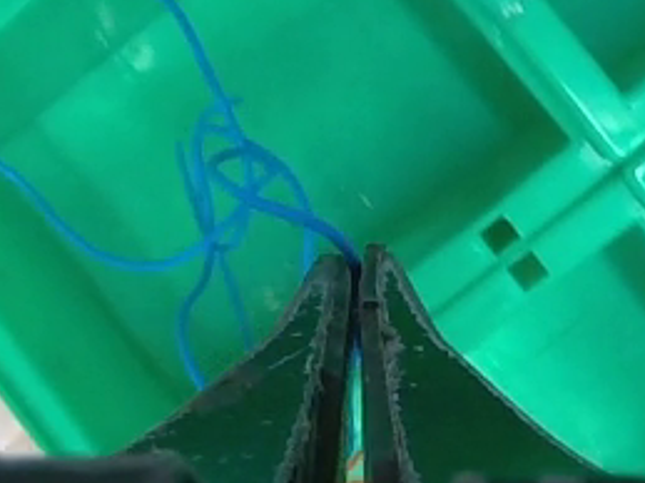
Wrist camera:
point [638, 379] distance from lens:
28.8 centimetres
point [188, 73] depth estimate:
29.5 centimetres
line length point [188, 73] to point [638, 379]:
16.3 centimetres
